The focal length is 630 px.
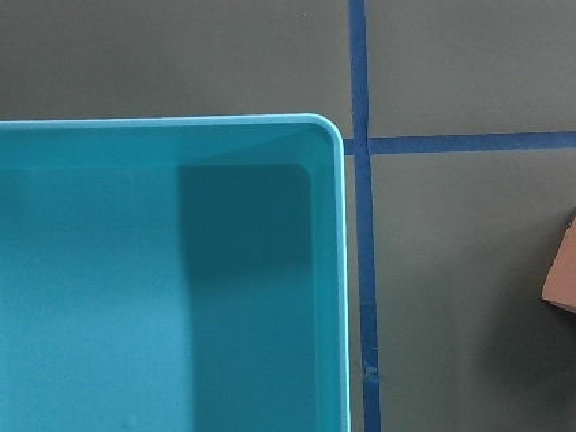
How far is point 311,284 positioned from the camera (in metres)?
0.374

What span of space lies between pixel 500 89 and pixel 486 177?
54mm

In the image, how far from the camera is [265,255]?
0.375 m

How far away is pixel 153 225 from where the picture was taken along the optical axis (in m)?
0.376

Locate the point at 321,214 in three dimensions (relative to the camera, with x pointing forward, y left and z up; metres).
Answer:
(0.352, -0.019, 0.001)

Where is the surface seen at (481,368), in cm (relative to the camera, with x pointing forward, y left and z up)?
(37.5, -11.6, -9.2)

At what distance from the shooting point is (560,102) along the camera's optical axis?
0.378m

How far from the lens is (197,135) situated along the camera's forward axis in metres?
0.300

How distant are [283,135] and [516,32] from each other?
173 mm

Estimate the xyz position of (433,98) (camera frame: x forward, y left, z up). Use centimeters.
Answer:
(37.9, -8.7, 7.0)

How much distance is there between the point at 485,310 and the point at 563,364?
5.8cm

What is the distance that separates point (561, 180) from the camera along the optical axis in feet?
1.237

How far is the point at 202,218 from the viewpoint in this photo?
37.6cm

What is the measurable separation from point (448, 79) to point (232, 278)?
0.574 feet

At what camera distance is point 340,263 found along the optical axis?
0.911 ft

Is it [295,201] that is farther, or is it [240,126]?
[295,201]

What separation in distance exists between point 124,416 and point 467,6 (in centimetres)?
31.7

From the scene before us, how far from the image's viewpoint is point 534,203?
0.377m

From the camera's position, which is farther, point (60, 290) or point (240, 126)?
point (60, 290)

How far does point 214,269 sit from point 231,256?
12mm
